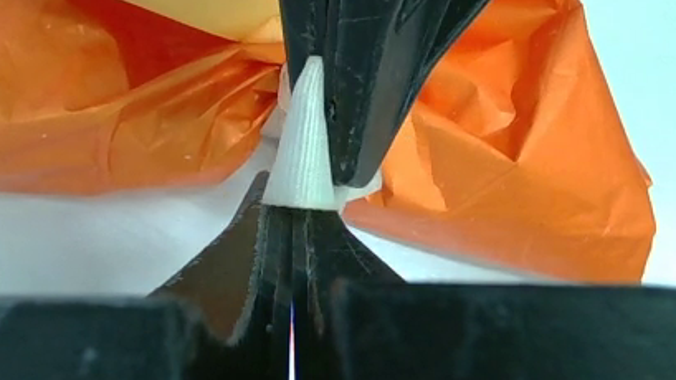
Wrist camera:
In this image, would the orange paper at x=5, y=43 be right or left of the cream ribbon at x=306, y=159?
Answer:
left
Starting from the orange paper at x=5, y=43, which way in the image do you go to reach the cream ribbon at x=306, y=159: up or down?
Answer:
down
Measured from the camera, is the orange paper at x=5, y=43 closer or farther than the cream ribbon at x=306, y=159?
Answer:
farther
